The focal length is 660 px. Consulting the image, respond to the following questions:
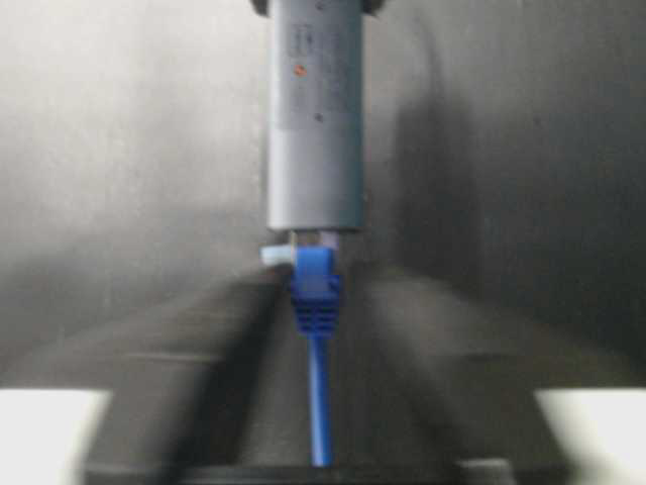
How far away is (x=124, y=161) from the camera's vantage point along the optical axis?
0.783ft

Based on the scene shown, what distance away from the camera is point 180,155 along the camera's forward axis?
237mm

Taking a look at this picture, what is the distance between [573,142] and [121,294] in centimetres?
16.3

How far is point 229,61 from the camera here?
243 mm

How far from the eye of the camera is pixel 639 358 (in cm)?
20.6

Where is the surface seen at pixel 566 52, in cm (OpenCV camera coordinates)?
(8.7, -7.0, 23.1)

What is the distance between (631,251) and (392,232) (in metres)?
0.078

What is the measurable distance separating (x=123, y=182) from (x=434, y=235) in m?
0.112

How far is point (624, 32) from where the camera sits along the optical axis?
23.0cm

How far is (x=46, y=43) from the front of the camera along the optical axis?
0.827 feet

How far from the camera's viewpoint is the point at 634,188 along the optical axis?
0.218 meters

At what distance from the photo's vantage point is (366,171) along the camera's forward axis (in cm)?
22.9

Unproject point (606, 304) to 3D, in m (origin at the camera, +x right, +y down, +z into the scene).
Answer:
(0.092, 0.017, 0.211)

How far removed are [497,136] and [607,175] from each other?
0.038 meters

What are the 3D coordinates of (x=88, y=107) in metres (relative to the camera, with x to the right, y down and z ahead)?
(-0.086, -0.054, 0.245)

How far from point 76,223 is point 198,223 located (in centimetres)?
4.5

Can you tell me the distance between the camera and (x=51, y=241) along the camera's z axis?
23.3 cm

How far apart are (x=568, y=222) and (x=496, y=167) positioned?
0.099 feet
